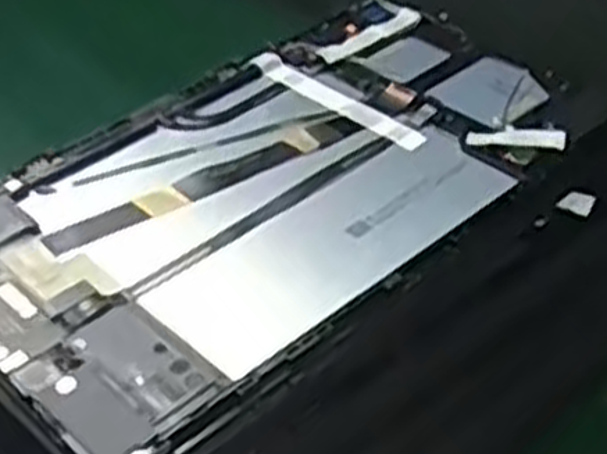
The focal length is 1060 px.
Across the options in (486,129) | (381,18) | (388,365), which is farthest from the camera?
(381,18)

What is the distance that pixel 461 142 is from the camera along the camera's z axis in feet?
1.273

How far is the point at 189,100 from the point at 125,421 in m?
0.169

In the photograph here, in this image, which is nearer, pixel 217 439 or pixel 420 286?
pixel 217 439

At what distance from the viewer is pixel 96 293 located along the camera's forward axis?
34.0 cm

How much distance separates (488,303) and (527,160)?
56 millimetres

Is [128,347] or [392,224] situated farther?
[392,224]

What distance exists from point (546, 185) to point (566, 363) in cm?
8.2

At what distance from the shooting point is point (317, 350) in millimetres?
316

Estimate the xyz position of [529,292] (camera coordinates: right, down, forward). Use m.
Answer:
(0.079, 0.023, 0.367)

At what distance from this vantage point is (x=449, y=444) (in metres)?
0.380

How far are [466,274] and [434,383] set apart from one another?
37mm

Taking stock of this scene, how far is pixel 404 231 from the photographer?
1.162ft

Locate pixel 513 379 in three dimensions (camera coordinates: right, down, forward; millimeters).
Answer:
(77, 56, 388)

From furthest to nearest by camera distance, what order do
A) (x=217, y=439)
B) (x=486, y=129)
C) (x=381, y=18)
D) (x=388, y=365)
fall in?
(x=381, y=18), (x=486, y=129), (x=388, y=365), (x=217, y=439)

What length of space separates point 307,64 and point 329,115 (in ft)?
0.133

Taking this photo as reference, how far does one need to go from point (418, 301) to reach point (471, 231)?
0.108 ft

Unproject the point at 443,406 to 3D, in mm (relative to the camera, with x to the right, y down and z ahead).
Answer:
(47, 60, 360)

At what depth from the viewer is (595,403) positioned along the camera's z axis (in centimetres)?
44.8

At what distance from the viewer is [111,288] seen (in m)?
0.343

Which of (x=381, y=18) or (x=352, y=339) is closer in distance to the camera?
(x=352, y=339)

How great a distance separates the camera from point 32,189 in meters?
0.392

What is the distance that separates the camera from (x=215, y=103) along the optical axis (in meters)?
0.434
